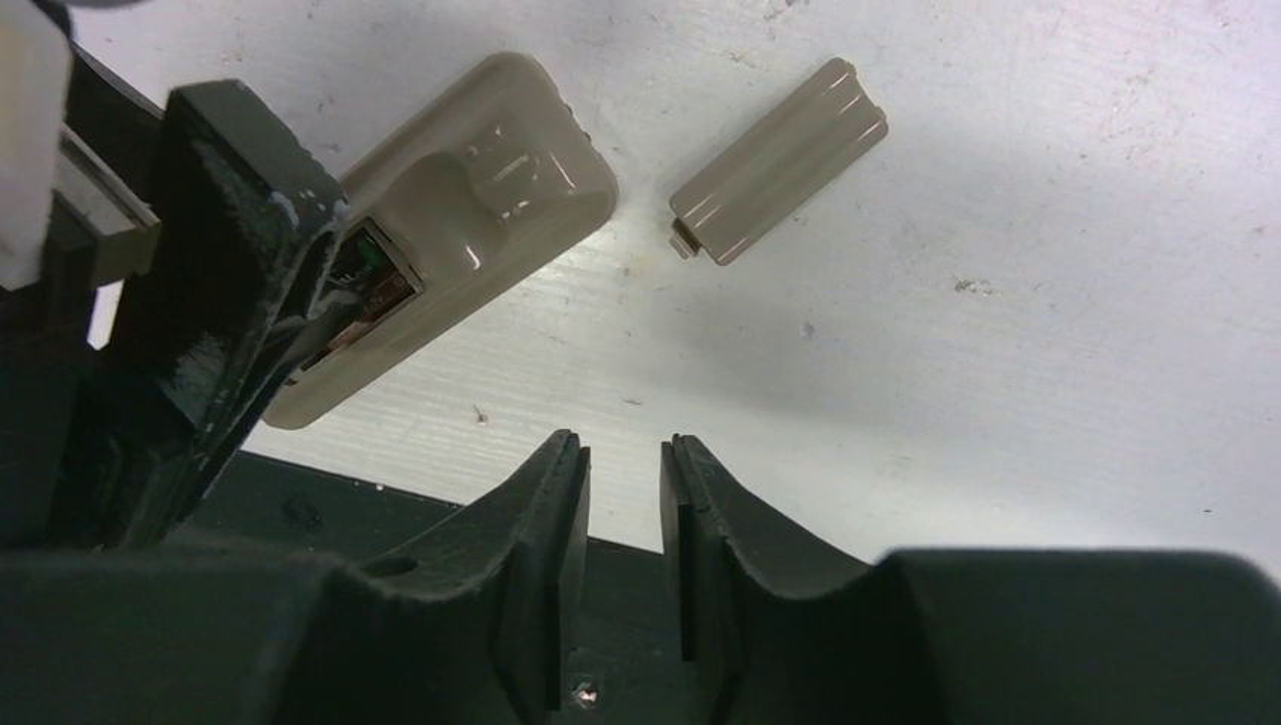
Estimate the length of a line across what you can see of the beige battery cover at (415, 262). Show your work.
True size ≈ 4.7 cm
Endpoints: (353, 169), (456, 322)
Apparent size = √((456 - 353)² + (322 - 169)²) = 184 px
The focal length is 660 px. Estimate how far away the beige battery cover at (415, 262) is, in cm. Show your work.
Depth = focal length × true size / apparent size = 660 × 4.7 / 184 = 16.9 cm
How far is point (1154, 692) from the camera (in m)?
0.030
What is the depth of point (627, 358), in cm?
20.1
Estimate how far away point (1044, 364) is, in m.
0.191
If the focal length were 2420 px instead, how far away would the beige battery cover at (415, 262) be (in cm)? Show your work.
Depth = focal length × true size / apparent size = 2420 × 4.7 / 184 = 61.8 cm
